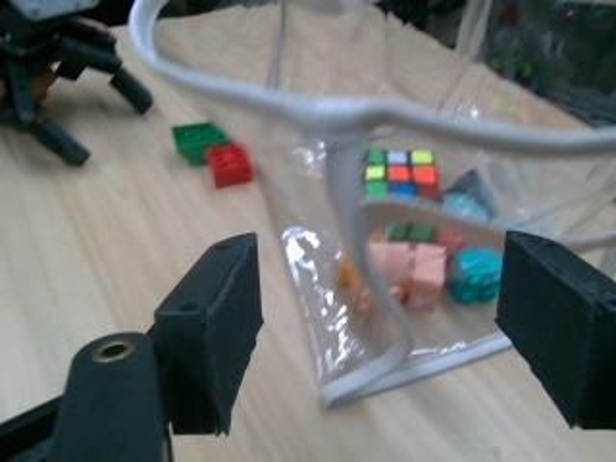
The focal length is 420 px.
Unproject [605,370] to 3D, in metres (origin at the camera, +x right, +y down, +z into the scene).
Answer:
(0.050, 0.023, 0.065)

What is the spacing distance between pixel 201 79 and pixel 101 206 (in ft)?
0.773

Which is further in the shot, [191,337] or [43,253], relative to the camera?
[43,253]

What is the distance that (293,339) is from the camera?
265mm

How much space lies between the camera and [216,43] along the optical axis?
0.538m

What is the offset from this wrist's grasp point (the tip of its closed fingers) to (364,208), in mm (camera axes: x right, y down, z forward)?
(-1, -13, 17)

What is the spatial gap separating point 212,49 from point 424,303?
16.44 inches

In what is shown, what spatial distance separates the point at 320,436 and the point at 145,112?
340mm

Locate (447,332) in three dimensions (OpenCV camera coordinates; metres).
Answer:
(0.093, 0.067, 0.270)

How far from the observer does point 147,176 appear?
0.362 meters

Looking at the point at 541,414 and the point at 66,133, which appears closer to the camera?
the point at 541,414

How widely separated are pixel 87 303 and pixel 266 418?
5.40 inches

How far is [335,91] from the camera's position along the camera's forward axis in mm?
478

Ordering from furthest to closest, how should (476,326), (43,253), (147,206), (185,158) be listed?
(185,158) > (147,206) > (43,253) > (476,326)

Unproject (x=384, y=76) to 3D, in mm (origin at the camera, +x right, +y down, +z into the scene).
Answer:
(94, -191, 509)

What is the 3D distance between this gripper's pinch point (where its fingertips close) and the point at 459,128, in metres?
0.040

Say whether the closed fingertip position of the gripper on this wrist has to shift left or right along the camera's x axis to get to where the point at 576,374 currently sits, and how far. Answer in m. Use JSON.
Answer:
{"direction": "right", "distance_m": 0.028}

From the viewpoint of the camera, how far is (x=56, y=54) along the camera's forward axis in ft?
1.218

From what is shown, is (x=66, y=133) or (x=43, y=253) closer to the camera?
(x=43, y=253)

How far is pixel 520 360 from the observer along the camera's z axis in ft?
0.846

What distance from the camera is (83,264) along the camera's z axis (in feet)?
0.973

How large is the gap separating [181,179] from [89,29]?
0.539 feet

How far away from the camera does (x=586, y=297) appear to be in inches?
2.62

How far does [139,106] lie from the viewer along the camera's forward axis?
16.34 inches

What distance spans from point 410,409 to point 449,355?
44mm

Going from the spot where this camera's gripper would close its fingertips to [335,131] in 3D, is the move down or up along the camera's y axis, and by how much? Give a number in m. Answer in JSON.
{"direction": "up", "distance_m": 0.032}

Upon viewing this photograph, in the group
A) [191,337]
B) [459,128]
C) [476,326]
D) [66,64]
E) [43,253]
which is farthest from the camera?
[66,64]
